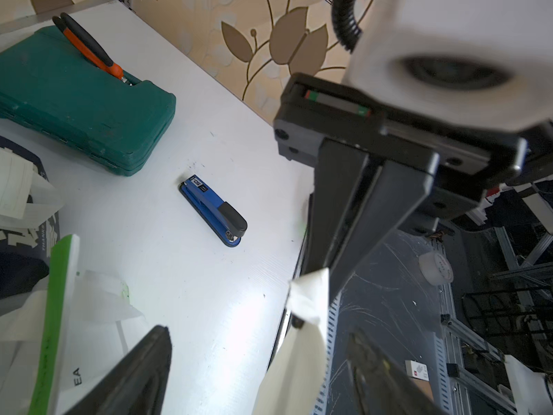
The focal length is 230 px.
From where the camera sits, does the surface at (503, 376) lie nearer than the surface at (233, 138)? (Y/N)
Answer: N.
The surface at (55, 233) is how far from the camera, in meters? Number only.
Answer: 0.270
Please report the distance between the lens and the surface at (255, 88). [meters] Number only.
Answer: 0.704
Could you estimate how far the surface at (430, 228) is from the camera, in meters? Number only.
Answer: 0.156
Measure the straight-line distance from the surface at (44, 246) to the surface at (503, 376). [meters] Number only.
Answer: 1.165
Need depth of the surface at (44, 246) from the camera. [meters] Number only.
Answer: 0.224
